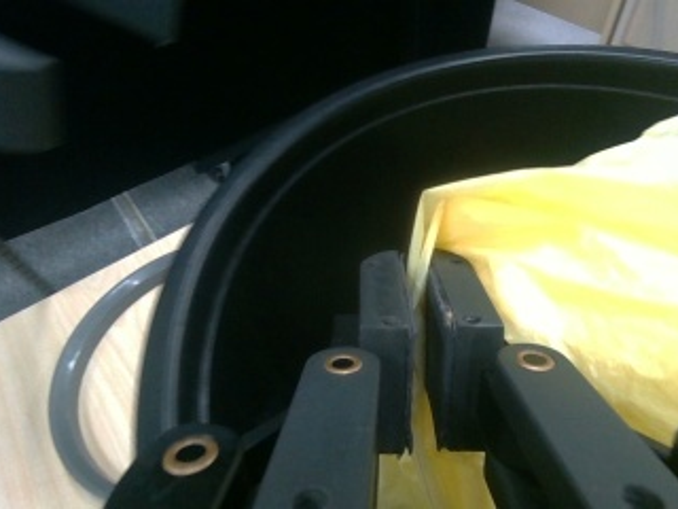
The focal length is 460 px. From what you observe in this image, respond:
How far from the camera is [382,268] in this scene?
4.00 inches

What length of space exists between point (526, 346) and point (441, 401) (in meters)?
0.018

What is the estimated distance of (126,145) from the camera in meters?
1.265

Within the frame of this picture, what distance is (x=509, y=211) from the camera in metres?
0.110

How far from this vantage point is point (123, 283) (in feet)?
1.510

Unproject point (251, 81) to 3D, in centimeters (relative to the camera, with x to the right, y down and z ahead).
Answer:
(-24.8, -49.3, 132.9)

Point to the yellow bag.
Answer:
[659, 276]

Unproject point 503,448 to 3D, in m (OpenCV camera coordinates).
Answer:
(0.025, 0.029, 0.068)

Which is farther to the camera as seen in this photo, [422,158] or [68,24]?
[68,24]

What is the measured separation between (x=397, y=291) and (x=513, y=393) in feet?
0.106

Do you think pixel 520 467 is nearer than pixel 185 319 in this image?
Yes

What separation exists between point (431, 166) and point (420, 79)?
1.57 inches

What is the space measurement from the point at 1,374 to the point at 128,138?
962 mm

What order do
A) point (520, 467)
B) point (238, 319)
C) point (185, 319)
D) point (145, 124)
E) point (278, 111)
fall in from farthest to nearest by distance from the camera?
point (278, 111)
point (145, 124)
point (238, 319)
point (185, 319)
point (520, 467)

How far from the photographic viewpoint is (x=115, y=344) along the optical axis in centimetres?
43.3

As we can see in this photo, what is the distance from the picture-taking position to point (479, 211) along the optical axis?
0.111 m

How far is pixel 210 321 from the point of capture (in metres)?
0.138

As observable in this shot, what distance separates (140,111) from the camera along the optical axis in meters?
1.226
